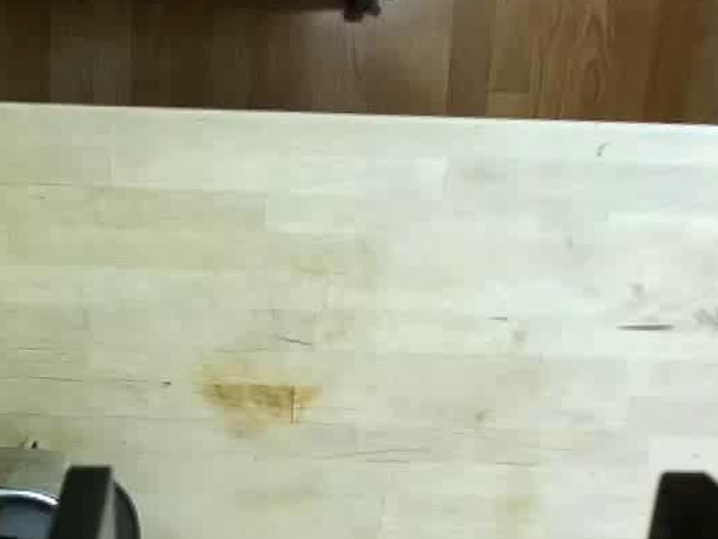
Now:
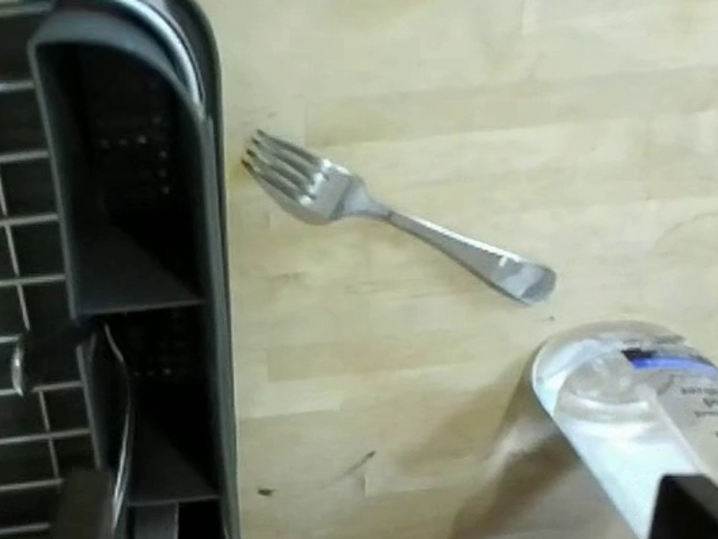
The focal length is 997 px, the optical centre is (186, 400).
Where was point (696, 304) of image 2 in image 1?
out of view
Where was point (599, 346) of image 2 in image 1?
out of view
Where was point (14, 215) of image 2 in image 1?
out of view
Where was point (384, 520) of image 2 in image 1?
out of view
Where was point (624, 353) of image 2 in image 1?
out of view
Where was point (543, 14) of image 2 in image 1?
[398, 518]
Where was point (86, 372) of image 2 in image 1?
out of view
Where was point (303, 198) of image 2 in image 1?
out of view
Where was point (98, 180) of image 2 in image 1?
out of view
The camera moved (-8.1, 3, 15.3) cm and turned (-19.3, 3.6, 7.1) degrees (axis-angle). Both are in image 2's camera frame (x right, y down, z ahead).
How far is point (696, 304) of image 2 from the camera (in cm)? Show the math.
Match in image 1: out of view, so can't triangulate
Depth: about 57.7 cm
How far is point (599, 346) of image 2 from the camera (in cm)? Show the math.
Match in image 1: out of view, so can't triangulate
Depth: about 56.7 cm
